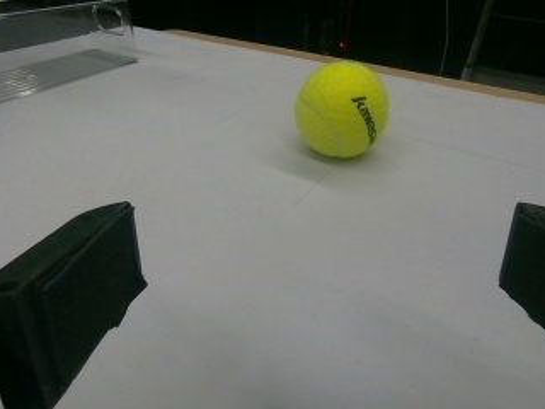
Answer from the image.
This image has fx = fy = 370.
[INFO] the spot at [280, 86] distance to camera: 15.8 in.
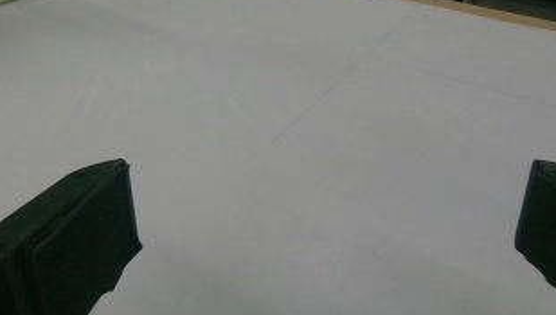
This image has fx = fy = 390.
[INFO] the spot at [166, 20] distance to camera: 13.8 in.
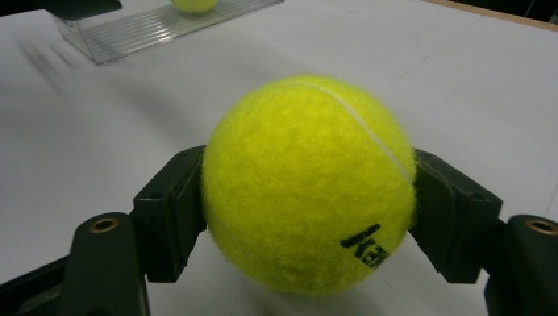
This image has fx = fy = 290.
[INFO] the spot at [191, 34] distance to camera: 11.7 in.
